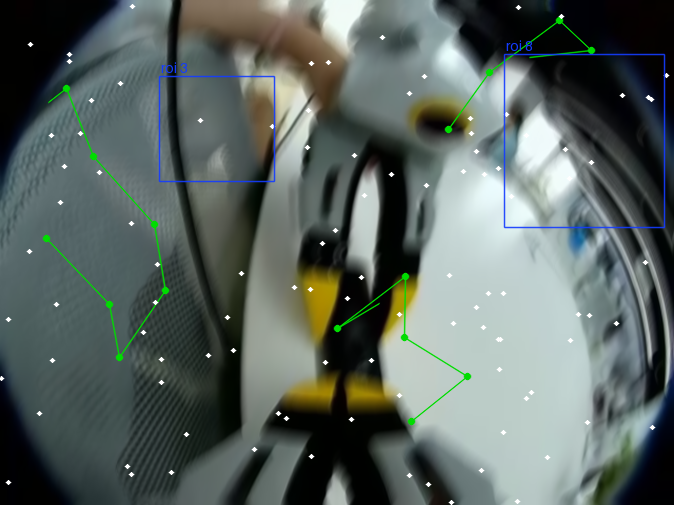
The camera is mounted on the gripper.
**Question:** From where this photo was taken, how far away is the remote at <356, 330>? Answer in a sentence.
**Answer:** I'd estimate 14.2 cm.

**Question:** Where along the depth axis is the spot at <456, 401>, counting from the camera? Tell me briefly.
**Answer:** Estimated at 15.2 cm.

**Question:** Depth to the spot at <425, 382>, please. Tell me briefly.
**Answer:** Approximately 15.4 cm.

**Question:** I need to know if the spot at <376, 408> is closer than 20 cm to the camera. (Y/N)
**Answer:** Y.

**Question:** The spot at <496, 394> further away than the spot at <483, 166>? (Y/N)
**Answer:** N.

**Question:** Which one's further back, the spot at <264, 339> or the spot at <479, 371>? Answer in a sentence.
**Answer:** It's the spot at <479, 371>.

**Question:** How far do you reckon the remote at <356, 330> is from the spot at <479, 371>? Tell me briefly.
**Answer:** 15.0 cm

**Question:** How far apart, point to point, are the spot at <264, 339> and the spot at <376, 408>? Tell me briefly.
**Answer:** Somewhere around 8.4 cm.

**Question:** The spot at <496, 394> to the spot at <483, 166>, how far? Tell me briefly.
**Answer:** 79.1 cm

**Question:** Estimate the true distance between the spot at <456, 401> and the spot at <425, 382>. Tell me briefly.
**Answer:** Just about 4.3 cm.

